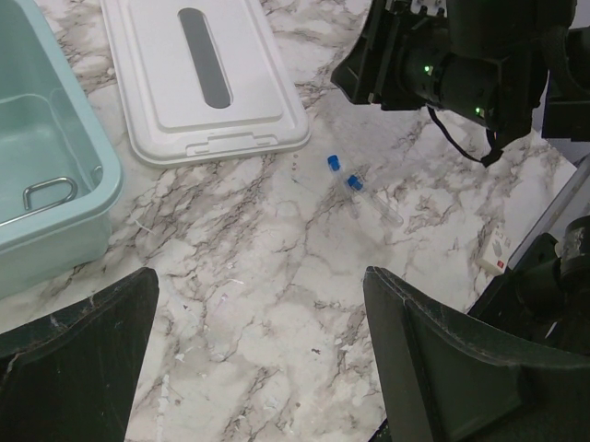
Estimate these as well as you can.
[request] If you spun the picture half a turn, which of the blue cap at (352, 181) or the white lid at (228, 112) would sit lower in the frame?
[reply] The white lid
[request] After mirroring the image top-to-bottom, on which side of the gripper, left or right, would the blue cap at (352, 181) sit?
[reply] Right
[request] To crop the white lid at (228, 112) out of this picture while leaving the blue cap at (352, 181) in, which edge, right or left, should the crop come from?
[reply] Left
